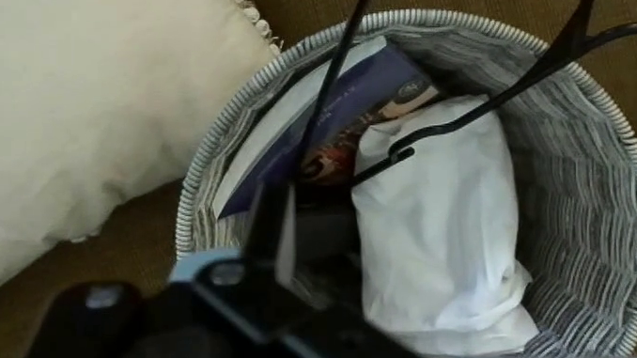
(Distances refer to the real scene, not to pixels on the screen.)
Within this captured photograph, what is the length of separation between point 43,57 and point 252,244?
0.411 m

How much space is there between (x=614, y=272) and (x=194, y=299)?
386mm

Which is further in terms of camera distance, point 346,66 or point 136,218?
point 136,218

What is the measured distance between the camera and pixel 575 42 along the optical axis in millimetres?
353

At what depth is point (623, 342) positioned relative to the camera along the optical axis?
1.356ft

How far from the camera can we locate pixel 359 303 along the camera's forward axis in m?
0.583

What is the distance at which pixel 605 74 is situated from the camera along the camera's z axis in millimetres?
657

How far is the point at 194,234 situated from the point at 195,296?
299 mm

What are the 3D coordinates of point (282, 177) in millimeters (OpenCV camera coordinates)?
(-25, -2, 476)

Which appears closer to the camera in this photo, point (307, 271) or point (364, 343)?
point (364, 343)

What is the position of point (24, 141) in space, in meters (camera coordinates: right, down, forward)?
(-0.208, -0.027, 0.497)

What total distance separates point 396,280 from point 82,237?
0.265 metres

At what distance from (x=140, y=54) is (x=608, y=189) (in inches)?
13.26

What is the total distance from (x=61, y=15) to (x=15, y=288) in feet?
0.948

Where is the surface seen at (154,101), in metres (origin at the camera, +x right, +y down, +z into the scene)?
(-0.122, -0.058, 0.515)

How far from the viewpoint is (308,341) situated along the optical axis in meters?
0.093

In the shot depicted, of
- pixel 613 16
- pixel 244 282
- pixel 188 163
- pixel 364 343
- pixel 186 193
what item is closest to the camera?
pixel 364 343

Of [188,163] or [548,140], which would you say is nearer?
[548,140]

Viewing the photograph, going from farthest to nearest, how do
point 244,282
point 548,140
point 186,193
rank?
point 548,140 → point 186,193 → point 244,282

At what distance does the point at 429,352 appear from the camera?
498mm

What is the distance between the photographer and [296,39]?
0.643 meters

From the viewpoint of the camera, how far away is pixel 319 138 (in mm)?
458

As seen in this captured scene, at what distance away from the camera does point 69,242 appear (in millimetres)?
648
